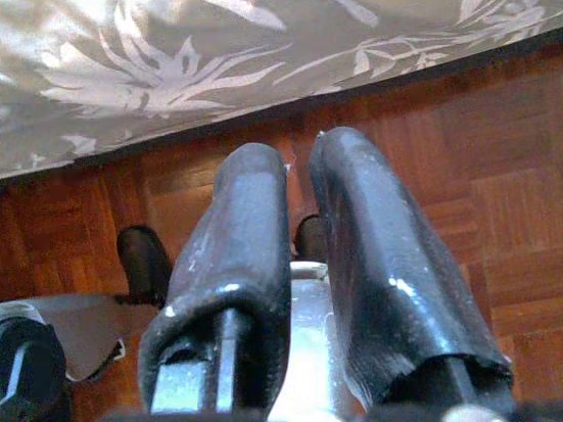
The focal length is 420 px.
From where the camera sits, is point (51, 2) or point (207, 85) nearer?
point (51, 2)

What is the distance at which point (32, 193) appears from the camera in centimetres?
76.4

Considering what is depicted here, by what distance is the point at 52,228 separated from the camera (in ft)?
2.51

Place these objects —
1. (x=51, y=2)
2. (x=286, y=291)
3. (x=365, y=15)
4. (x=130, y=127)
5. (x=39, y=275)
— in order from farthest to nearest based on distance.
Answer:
(x=39, y=275), (x=130, y=127), (x=365, y=15), (x=51, y=2), (x=286, y=291)

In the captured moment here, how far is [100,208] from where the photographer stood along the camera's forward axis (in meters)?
0.74

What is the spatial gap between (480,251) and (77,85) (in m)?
0.63

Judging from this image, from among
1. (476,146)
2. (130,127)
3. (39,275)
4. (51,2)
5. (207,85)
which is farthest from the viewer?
(39,275)

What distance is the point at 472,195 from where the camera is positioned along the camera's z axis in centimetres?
66.5

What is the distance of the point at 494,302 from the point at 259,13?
24.54 inches

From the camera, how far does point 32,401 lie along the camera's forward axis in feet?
1.05

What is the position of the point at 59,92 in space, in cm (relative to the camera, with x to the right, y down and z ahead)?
(-18.9, -10.1, 34.8)

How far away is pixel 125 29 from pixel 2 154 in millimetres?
273

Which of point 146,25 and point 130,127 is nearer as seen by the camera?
point 146,25

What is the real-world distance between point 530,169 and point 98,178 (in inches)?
29.28

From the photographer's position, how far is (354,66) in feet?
1.45

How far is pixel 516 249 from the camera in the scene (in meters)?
0.67

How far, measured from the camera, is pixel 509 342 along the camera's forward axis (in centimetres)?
68.9

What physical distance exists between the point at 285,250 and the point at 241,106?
441 millimetres

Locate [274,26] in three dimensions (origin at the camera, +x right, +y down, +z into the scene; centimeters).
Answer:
(-0.6, -14.4, 31.6)

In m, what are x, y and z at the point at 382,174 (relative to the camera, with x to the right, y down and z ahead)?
(0.018, -0.007, 0.073)

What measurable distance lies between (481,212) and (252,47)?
50.5cm

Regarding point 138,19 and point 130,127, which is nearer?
point 138,19

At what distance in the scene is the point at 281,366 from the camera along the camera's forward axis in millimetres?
72
